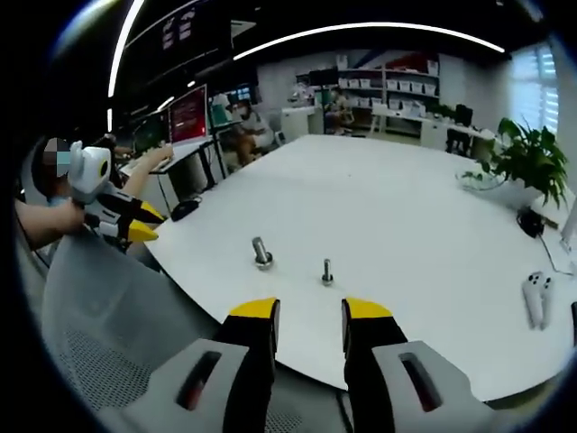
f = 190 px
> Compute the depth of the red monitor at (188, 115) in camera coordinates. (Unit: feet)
2.2 ft.
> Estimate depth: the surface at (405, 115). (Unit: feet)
7.7 ft.
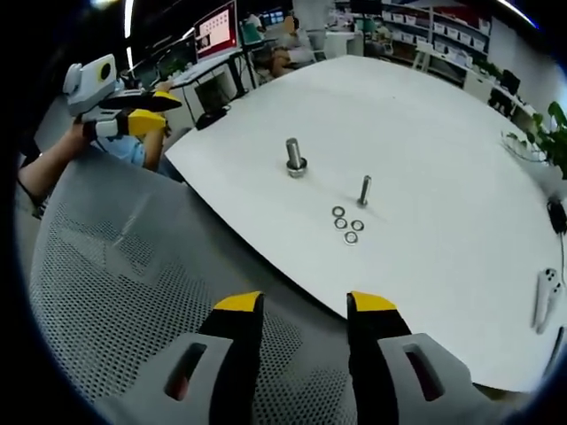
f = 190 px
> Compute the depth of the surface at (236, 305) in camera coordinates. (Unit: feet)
0.3 ft.
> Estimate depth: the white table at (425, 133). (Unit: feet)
1.2 ft.
